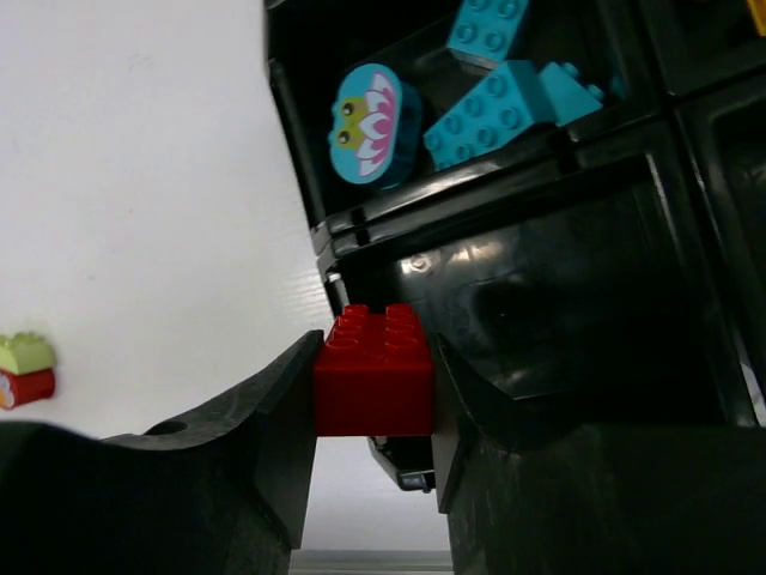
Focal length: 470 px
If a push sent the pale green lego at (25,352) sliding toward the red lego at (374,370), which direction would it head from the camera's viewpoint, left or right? right
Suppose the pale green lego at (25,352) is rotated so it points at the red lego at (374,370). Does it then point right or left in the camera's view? right
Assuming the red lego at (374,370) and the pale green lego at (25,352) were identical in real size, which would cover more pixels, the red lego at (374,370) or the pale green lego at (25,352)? the red lego
